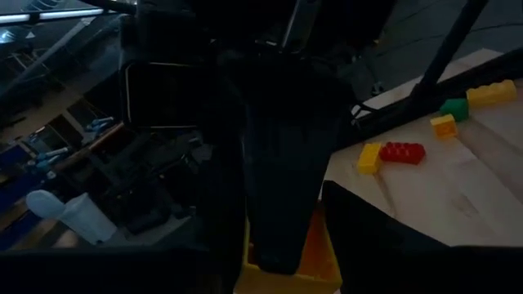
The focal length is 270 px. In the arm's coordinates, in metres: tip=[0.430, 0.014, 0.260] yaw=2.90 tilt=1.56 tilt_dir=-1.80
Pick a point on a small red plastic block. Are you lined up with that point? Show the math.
Small red plastic block: at (396, 152)
Going straight down, the gripper lands at: (287, 195)
Gap right in the picture: about 0.140 m
Gap up in the picture: about 0.335 m
Picture right, in the arm's axes = (cos(yaw), sin(yaw)) = (cos(2.90), sin(2.90)) = (-0.971, 0.239)
Picture up, in the arm's axes = (-sin(yaw), cos(yaw)) = (-0.239, -0.971)
Move = gap right * picture right + gap up * picture up = 0.140 * (-0.971, 0.239) + 0.335 * (-0.239, -0.971) = (-0.216, -0.292) m
Goal = tip + move = (0.430, 0.014) + (-0.216, -0.292) = (0.214, -0.278) m
Length of the move = sqrt((-0.216)^2 + (-0.292)^2) = 0.363 m
Lined up (within 0.02 m)? 0.363 >= 0.02, so no
